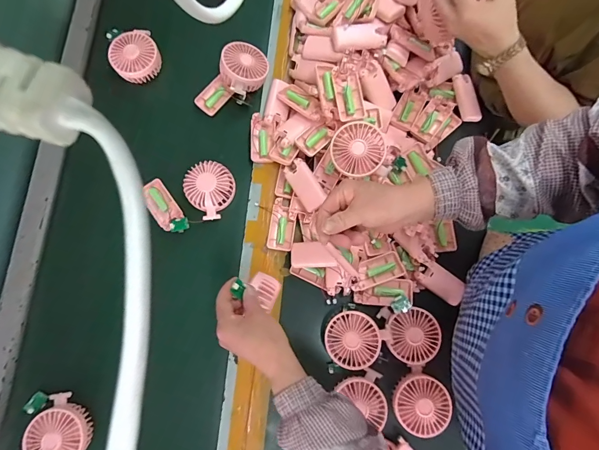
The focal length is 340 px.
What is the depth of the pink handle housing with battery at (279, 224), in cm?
60.8
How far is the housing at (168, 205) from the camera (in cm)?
60.1
